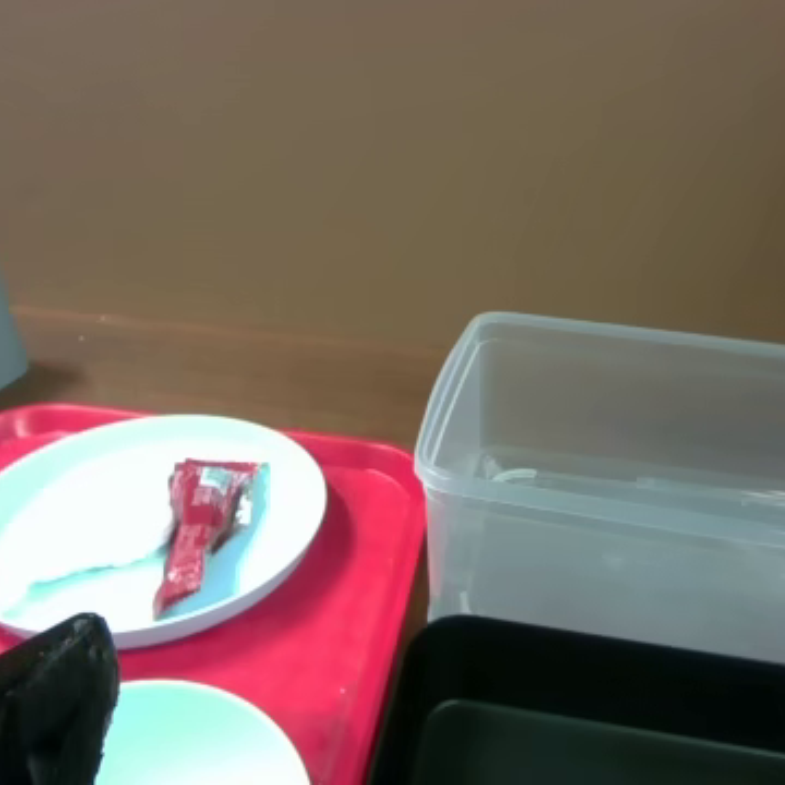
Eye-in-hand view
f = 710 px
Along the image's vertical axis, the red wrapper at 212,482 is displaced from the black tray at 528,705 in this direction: up.
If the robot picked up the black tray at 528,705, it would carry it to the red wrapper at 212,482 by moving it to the left in the frame.
